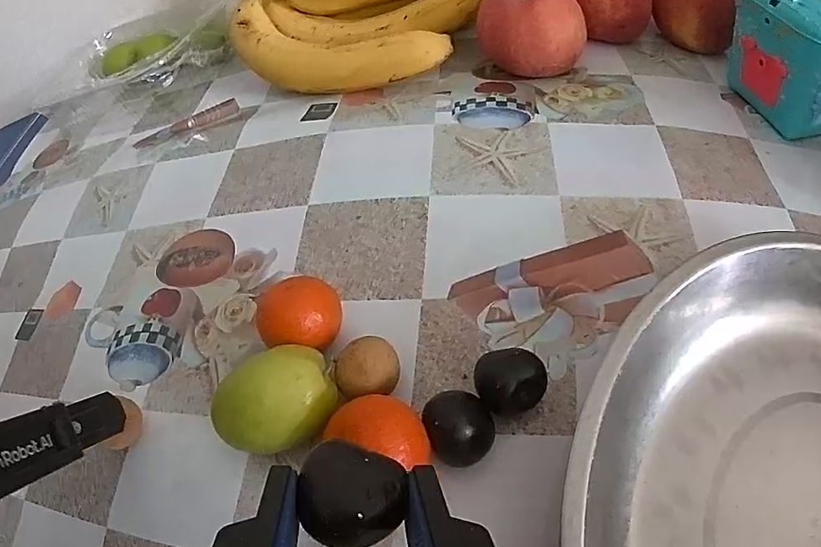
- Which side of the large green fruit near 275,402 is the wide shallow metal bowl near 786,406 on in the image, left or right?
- right
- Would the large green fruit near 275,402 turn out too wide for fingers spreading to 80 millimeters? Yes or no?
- no
